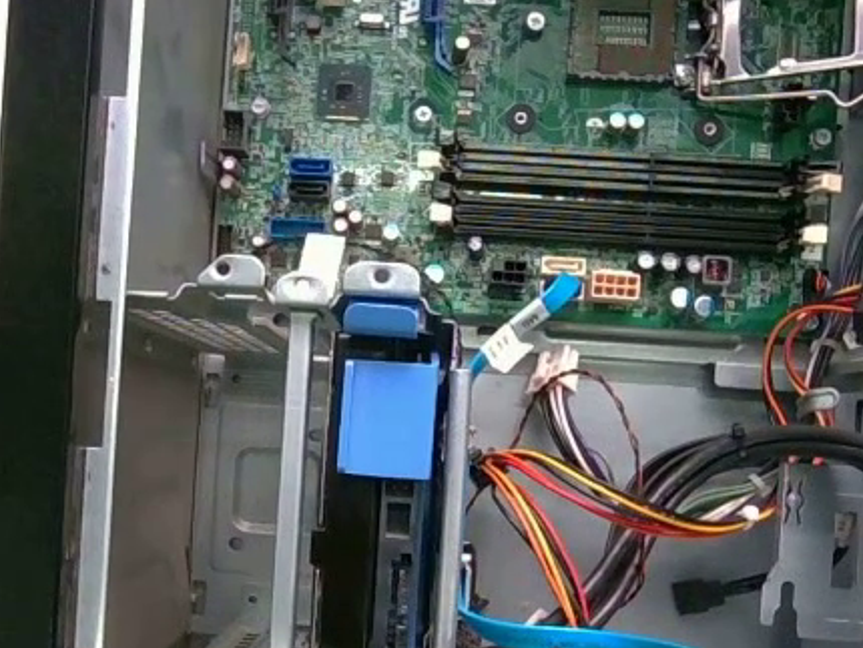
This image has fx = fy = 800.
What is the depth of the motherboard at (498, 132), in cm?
32.3
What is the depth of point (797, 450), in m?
0.269
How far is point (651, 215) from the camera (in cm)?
31.6
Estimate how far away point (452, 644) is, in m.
0.192
